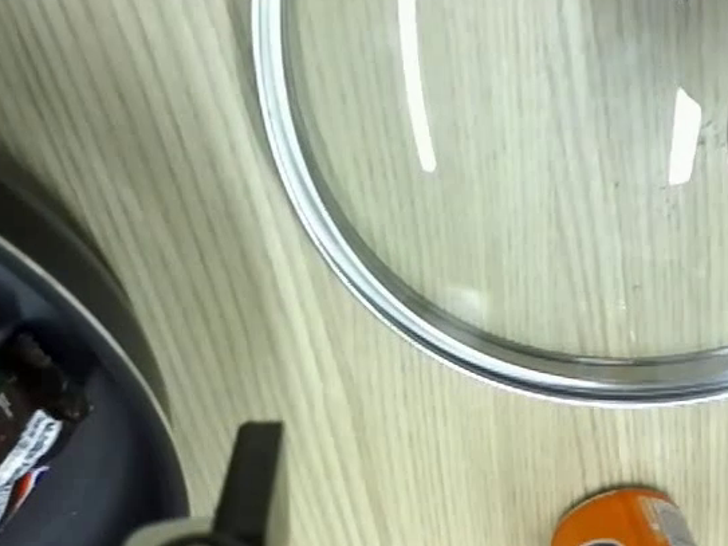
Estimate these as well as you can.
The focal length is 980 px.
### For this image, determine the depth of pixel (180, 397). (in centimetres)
Roughly 34.5 cm.

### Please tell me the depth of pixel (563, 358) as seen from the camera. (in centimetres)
Close to 35.2 cm.

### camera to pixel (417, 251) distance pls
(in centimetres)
Maybe 32.1 cm.

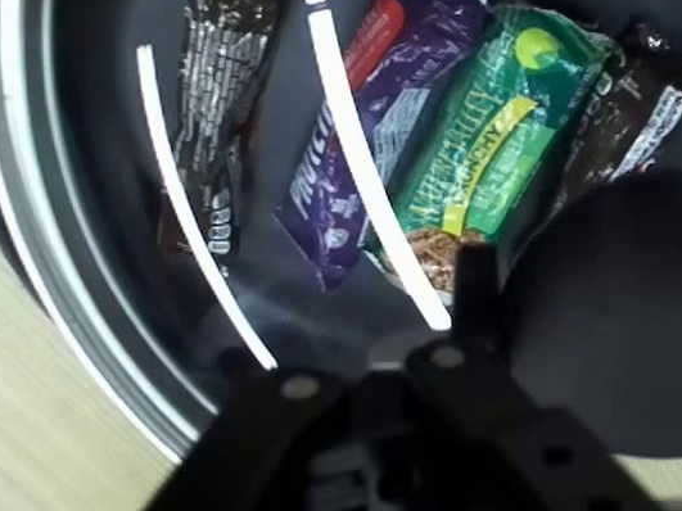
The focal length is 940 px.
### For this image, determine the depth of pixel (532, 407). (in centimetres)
Roughly 10.5 cm.

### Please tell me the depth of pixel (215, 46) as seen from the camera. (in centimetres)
Close to 31.7 cm.

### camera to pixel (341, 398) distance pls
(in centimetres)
Maybe 11.7 cm.

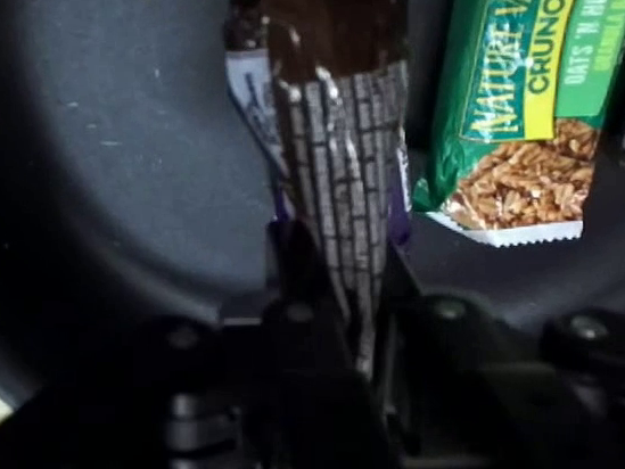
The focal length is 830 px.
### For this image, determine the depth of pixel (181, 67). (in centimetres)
Roughly 22.2 cm.

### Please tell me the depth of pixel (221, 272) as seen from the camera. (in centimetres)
Close to 26.7 cm.

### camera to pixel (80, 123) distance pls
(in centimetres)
Maybe 22.4 cm.

